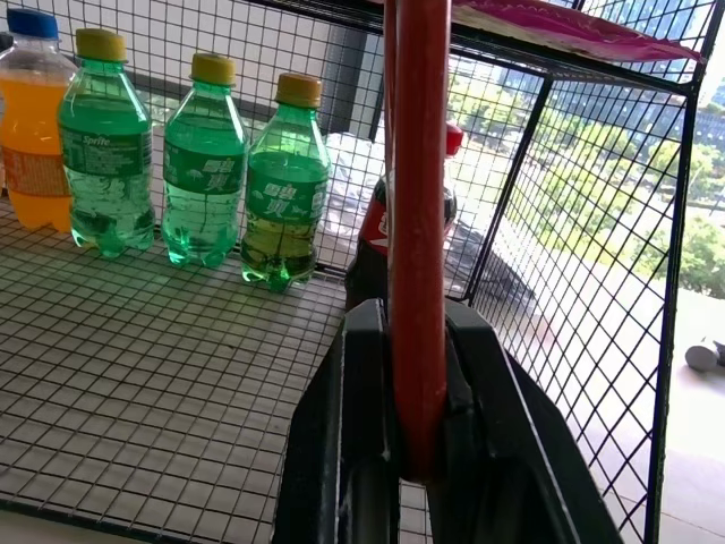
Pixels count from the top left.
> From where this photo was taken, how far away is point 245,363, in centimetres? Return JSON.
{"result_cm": 28.0}
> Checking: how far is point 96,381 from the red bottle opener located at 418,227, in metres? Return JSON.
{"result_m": 0.245}
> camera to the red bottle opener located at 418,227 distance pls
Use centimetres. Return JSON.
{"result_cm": 6.1}
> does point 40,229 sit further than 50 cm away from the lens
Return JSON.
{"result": false}
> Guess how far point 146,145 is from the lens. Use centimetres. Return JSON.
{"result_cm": 32.5}
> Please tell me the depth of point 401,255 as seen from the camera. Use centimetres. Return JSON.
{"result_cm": 6.2}
